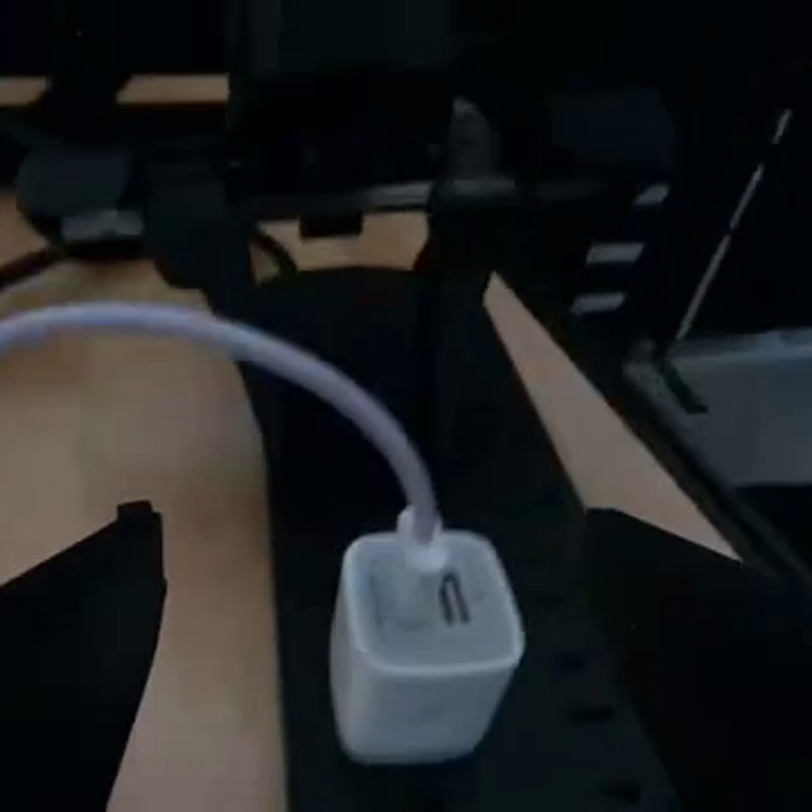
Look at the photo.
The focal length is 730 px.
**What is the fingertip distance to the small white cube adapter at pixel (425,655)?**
That's about 5.5 cm.

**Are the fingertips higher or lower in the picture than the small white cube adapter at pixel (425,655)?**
In the picture, the fingertips appear higher than the small white cube adapter at pixel (425,655).

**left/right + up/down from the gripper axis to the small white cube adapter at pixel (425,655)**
Shift 1.5 cm right and 4.4 cm down.

